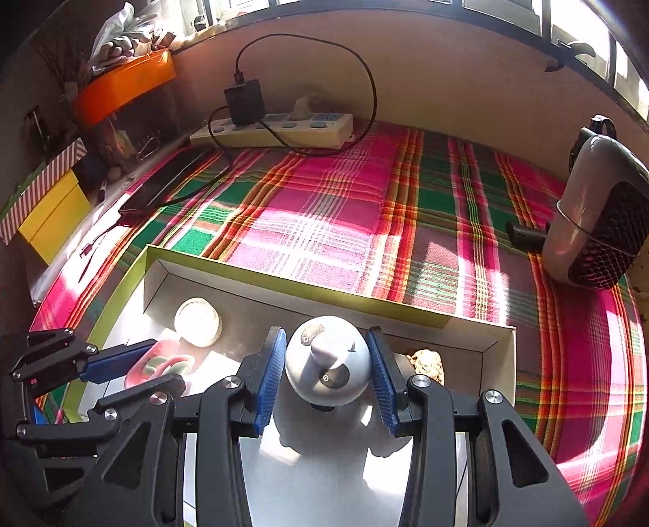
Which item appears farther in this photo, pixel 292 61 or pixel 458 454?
pixel 292 61

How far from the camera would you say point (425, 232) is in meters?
0.19

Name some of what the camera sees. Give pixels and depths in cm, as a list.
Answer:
- grey dome-shaped toy (328, 360): 9.9 cm

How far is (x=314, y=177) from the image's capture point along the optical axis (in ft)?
0.80

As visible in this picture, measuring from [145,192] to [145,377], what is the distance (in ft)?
0.83

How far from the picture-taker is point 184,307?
138 millimetres

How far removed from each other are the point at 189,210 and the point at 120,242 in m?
0.10

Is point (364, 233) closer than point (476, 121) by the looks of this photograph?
Yes

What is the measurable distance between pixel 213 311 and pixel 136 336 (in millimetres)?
80

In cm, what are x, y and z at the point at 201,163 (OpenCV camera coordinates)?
(-17.3, -15.4, 30.2)

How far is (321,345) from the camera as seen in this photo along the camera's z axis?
10.2 centimetres

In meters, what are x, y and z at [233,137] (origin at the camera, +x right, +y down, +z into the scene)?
(-0.129, -0.194, 0.305)

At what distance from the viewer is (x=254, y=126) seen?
0.985 ft

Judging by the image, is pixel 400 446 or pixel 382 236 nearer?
pixel 400 446

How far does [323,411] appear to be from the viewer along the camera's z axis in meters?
0.12

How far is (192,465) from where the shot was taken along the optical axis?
0.10 meters

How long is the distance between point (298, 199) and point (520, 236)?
0.687ft

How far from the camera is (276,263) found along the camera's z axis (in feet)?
0.58
